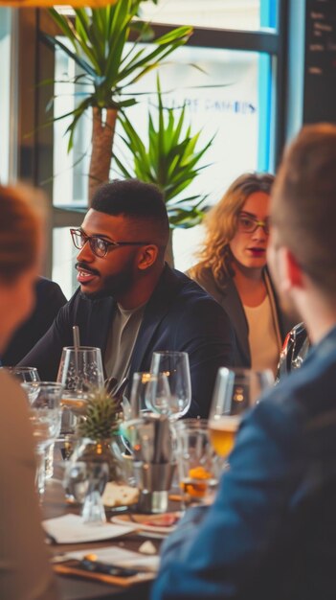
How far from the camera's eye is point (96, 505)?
2.07 m

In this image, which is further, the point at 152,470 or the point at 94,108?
the point at 94,108

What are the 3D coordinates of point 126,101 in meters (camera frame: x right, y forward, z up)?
(-0.19, 4.93, 0.92)

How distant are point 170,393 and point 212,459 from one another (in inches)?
16.1

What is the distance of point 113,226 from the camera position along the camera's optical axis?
3.48 meters

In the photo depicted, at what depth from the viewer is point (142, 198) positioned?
3529mm

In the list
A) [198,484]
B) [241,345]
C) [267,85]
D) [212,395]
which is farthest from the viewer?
[267,85]

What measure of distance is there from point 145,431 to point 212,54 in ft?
13.7

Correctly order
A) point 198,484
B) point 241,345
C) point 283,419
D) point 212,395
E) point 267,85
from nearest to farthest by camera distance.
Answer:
point 283,419
point 198,484
point 212,395
point 241,345
point 267,85

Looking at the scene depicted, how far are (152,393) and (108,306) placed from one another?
1.22 metres

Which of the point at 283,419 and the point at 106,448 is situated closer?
the point at 283,419

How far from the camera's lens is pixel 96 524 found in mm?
2053

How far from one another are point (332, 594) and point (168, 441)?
0.79m

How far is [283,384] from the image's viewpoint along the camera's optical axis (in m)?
1.47

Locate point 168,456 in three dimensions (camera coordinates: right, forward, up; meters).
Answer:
(0.00, 2.19, -0.32)

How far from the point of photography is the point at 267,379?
5.93 ft

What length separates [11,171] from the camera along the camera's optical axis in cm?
545

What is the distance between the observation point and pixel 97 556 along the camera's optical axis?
6.05 ft

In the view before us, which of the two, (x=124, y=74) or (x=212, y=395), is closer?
(x=212, y=395)

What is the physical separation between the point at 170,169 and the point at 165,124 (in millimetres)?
582

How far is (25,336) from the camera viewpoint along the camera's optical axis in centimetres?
400

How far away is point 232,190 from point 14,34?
151 cm

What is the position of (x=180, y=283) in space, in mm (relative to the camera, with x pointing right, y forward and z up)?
(41, 3500, 55)
